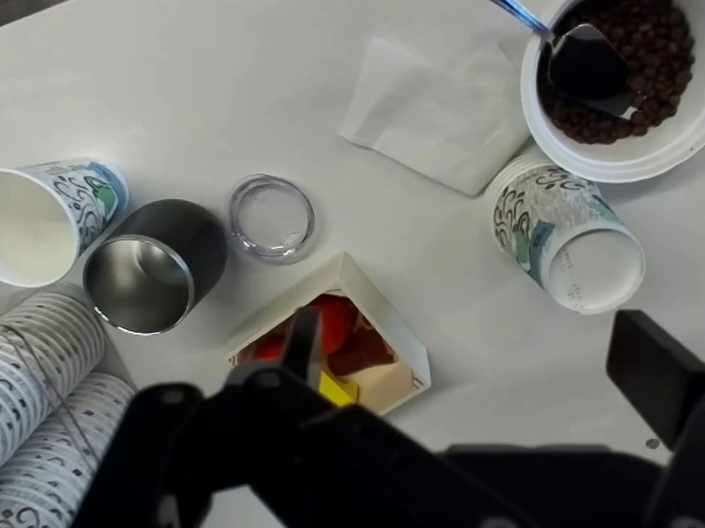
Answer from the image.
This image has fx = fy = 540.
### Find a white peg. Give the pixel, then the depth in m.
I don't see a white peg.

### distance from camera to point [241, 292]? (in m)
About 0.51 m from the camera.

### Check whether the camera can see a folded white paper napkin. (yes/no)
yes

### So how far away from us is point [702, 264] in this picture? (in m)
It's about 0.48 m away.

